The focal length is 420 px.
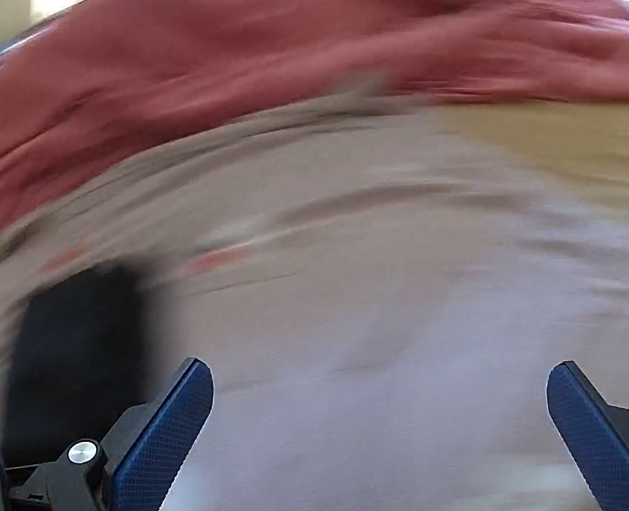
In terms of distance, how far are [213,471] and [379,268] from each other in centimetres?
23.0

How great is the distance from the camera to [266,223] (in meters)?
0.48

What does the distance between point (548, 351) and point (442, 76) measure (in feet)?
1.79

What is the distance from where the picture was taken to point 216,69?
705mm

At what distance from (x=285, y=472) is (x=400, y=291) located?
0.18 meters

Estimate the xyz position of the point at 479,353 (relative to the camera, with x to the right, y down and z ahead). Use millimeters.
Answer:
(122, 75, 289)

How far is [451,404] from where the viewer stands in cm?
26.4

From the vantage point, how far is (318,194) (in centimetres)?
50.6

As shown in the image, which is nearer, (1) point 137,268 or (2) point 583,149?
(1) point 137,268

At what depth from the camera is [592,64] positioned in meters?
0.56

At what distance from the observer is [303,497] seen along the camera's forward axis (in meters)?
0.24

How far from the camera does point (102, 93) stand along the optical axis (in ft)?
2.13

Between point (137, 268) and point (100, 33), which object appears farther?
point (100, 33)

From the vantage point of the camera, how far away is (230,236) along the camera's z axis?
0.48 meters

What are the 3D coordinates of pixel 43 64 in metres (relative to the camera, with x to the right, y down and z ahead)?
(-0.529, -0.348, 0.603)

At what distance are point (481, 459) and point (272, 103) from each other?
61.1 centimetres

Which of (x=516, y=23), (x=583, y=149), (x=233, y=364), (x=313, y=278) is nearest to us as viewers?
(x=233, y=364)

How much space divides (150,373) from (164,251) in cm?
20.2

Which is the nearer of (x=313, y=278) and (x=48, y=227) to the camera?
(x=313, y=278)

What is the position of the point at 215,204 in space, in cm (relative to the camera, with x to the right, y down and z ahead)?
(-13.5, -6.8, 54.9)

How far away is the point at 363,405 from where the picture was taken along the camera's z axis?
0.920 feet

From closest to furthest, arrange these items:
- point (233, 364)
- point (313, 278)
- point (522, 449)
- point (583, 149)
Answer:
point (522, 449) → point (233, 364) → point (313, 278) → point (583, 149)

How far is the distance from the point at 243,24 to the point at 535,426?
0.78m
